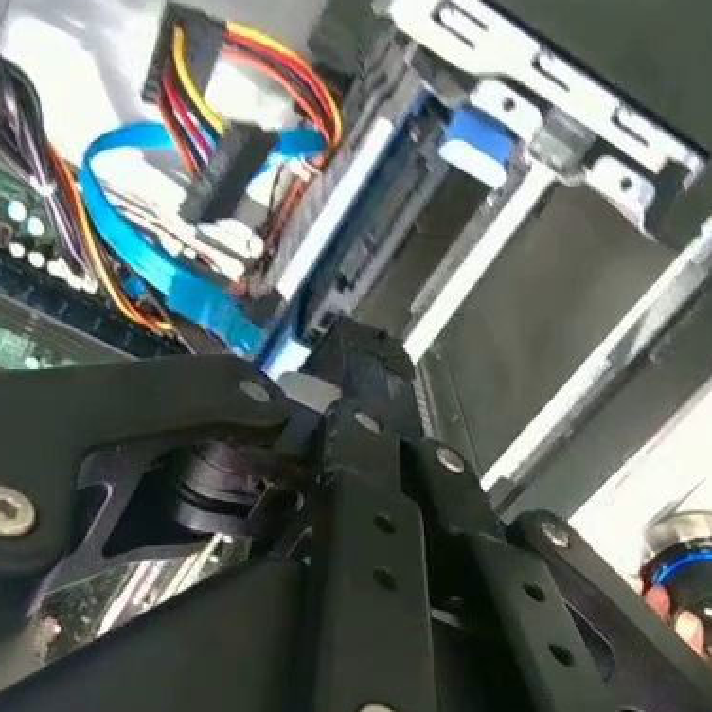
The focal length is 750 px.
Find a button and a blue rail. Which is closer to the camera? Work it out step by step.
Button: pixel (705, 595), depth ≈ 41.4 cm
Blue rail: pixel (474, 144), depth ≈ 17.4 cm
Depths: 17.4 < 41.4
Closer to the camera: blue rail
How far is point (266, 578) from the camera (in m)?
0.09
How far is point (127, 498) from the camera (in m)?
0.10
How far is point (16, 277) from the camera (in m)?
0.33
